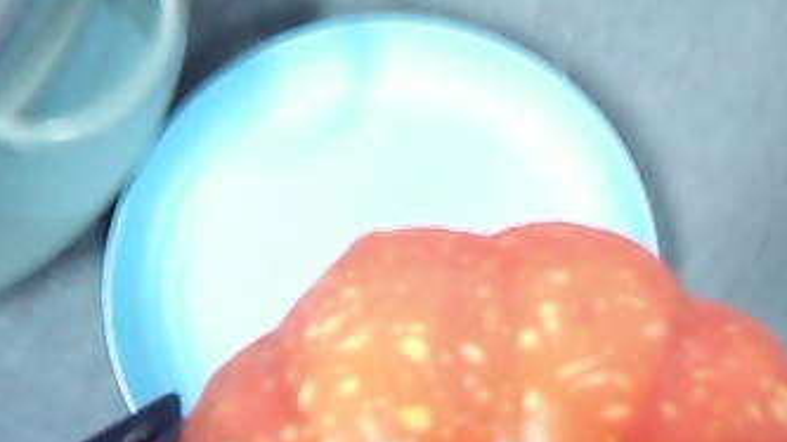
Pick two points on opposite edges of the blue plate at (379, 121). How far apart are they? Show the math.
Physical span ≈ 18.6 cm
Opposite edges: (104, 266), (589, 100)
Span in pixels = √((589 − 104)² + (266 − 100)²) = 513 px
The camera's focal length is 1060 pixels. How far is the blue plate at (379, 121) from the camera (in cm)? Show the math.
Distance = focal length × physical span ÷ span in pixels = 1060 × 18.6 ÷ 513 = 38.4 cm
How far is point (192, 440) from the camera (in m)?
0.116
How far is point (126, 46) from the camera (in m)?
0.324
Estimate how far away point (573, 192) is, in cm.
40.6
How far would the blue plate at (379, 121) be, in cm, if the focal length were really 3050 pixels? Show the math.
Distance = focal length × physical span ÷ span in pixels = 3050 × 18.6 ÷ 513 = 110.6 cm
